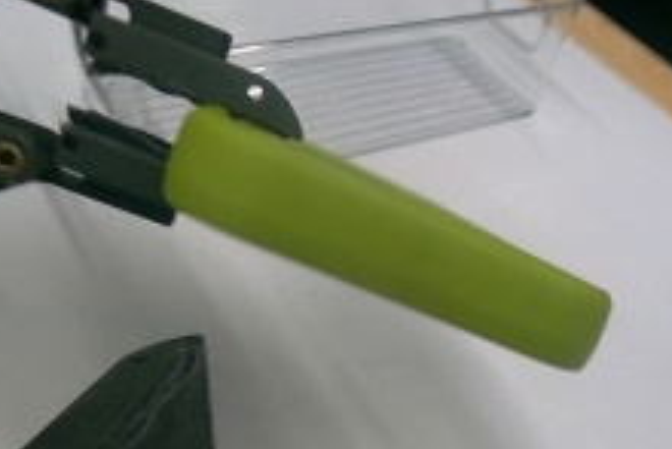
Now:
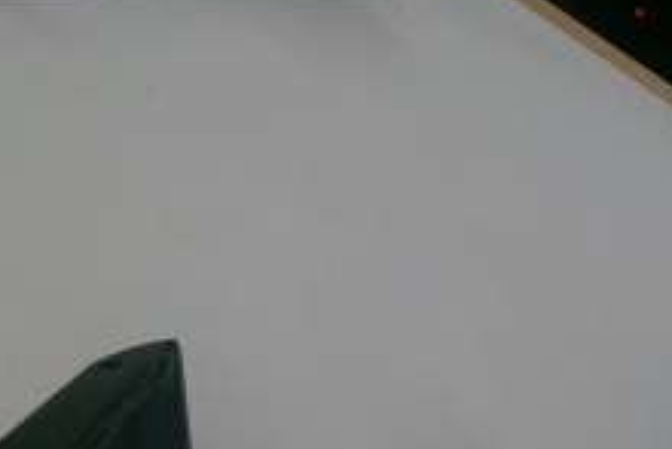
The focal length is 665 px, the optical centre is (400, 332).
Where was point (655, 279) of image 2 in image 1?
out of view
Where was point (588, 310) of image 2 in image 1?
out of view
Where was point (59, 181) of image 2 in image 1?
[244, 412]
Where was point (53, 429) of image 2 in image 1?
on the gripper
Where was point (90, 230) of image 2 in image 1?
out of view
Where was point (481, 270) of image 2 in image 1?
out of view
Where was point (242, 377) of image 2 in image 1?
out of view
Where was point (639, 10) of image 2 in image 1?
out of view
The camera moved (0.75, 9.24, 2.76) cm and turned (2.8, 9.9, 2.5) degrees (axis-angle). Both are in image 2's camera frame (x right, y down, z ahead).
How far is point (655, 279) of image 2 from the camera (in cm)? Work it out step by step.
Same point in image 1: out of view, so can't triangulate
Depth ≈ 27.5 cm
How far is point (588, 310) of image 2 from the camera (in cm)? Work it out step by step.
Same point in image 1: out of view, so can't triangulate
Depth ≈ 24.6 cm
